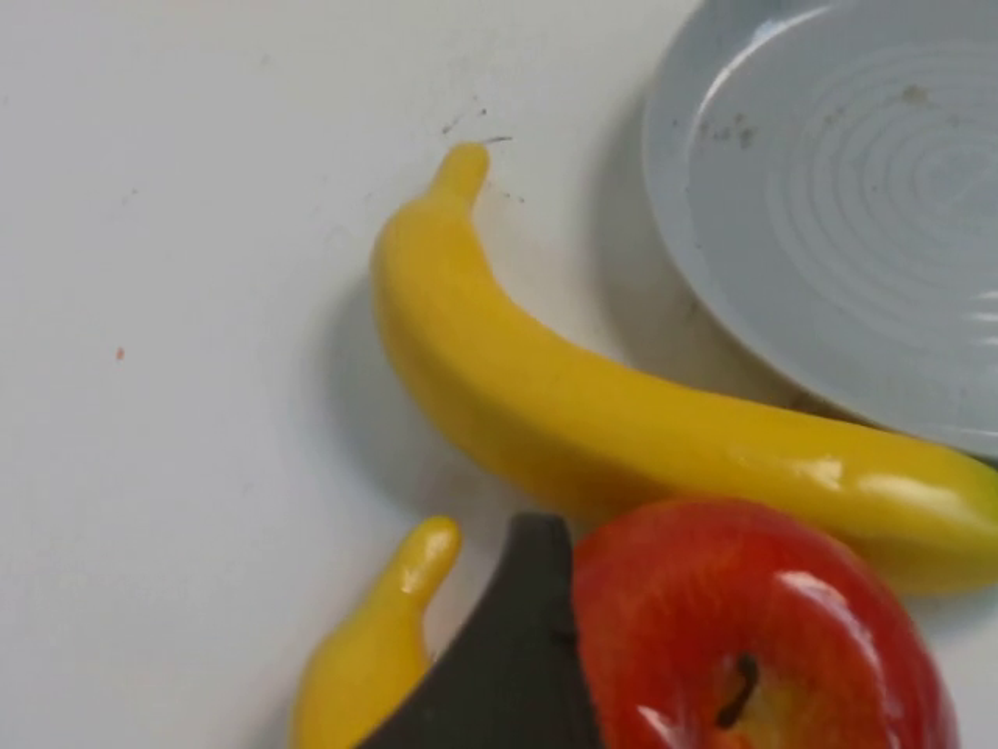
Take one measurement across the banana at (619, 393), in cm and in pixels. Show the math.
Actual span ≈ 16.3 cm
Opposite edges: (377, 240), (936, 594)
Span in pixels = √((936 - 377)² + (594 - 240)²) = 662 px
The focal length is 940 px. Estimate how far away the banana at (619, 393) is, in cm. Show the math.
Depth = focal length × actual span / span in pixels = 940 × 16.3 / 662 = 23.1 cm
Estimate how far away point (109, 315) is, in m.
0.299
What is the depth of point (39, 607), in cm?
25.4
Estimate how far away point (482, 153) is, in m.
0.297
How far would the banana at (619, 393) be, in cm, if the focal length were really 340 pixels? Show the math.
Depth = focal length × actual span / span in pixels = 340 × 16.3 / 662 = 8.4 cm
